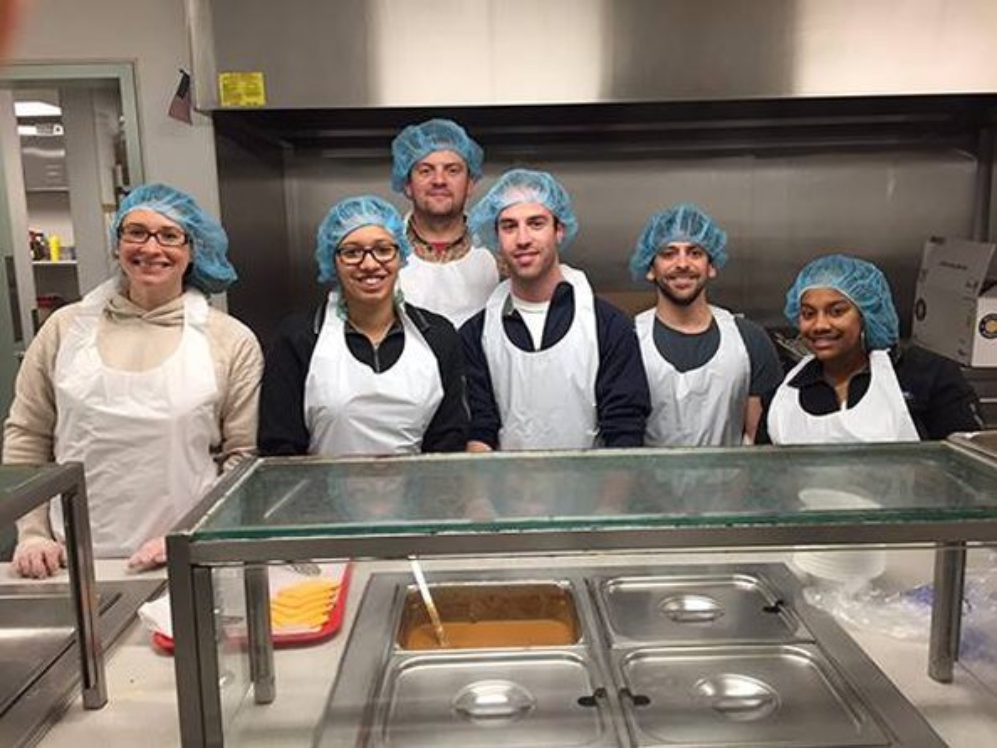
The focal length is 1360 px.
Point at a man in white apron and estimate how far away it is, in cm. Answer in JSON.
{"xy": [548, 334], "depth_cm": 308.0}
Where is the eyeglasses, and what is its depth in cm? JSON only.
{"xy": [158, 235], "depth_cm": 277.4}
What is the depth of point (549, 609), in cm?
234.4
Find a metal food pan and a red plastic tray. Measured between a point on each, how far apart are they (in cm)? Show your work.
Metal food pan: at (695, 609), depth: about 231.3 cm
Red plastic tray: at (296, 636), depth: about 219.6 cm
Gap across the image: about 66.4 cm
Depth gap = 231.3 - 219.6 = 11.7 cm
Distance = sqrt(gap across the image^2 + depth gap^2) = sqrt(66.4^2 + 11.7^2) = 67.4 cm
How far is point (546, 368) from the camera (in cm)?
307.0
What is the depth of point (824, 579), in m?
2.367
